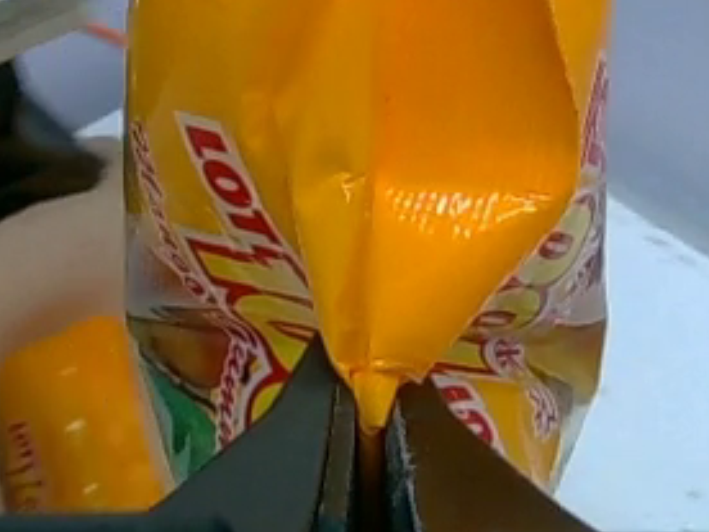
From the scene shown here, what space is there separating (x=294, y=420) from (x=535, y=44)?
0.173ft

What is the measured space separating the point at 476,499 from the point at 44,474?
0.415 metres

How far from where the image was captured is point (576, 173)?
0.123 m

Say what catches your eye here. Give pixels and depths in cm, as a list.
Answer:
- bag (21, 271): 43.3 cm
- orange packet (368, 142): 12.1 cm

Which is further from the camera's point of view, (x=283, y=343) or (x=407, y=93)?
(x=283, y=343)

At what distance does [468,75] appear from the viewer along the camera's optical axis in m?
0.121

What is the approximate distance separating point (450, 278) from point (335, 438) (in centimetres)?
2.9

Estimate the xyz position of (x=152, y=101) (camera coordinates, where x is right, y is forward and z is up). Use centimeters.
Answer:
(-2.9, 14.7, 2.4)

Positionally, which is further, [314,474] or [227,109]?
[227,109]

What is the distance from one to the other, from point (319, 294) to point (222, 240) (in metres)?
0.030

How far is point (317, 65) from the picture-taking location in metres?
0.124

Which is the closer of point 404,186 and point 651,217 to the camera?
point 404,186

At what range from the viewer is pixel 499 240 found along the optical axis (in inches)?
4.80

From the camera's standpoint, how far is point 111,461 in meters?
0.464

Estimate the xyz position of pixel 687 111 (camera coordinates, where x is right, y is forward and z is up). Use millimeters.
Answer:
(255, 762, 118)

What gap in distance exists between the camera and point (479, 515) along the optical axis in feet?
0.265

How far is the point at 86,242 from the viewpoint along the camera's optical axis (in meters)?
0.451

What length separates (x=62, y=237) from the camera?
1.428 feet
